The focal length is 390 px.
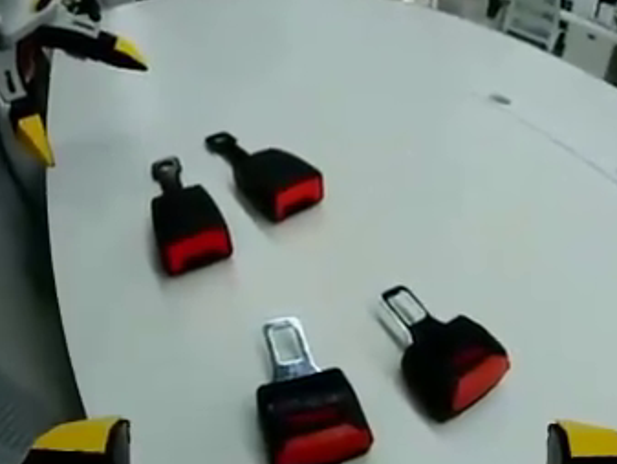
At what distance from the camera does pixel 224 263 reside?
0.279 m

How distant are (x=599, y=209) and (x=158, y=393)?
0.453 meters

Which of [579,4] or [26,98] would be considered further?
[579,4]

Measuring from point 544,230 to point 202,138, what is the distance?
366 millimetres

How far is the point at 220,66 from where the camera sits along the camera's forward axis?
59.7cm

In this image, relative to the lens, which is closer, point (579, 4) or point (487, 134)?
point (487, 134)

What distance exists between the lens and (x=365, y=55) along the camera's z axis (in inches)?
25.74

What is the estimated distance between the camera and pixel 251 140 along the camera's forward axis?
0.411 meters

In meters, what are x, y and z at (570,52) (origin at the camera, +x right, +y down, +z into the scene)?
(2.018, -1.413, 2.280)

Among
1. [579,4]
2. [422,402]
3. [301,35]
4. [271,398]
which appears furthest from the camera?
[579,4]

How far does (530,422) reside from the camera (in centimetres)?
18.7

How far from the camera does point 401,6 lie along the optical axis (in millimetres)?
1118

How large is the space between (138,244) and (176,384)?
128mm

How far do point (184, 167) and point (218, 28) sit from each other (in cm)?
63.4

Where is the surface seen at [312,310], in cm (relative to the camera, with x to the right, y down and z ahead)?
(0.2, 5.1, 25.0)

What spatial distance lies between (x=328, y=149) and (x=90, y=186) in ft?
0.821

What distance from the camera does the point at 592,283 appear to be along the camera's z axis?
0.267m

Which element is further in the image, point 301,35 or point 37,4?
point 301,35

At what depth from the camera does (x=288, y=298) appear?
257 millimetres

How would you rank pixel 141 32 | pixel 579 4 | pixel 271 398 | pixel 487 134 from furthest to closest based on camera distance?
pixel 579 4
pixel 141 32
pixel 487 134
pixel 271 398

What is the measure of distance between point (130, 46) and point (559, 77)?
0.865 m

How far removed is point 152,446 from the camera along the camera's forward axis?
178 mm

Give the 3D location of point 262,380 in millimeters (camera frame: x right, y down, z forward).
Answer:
(-27, 86, 213)
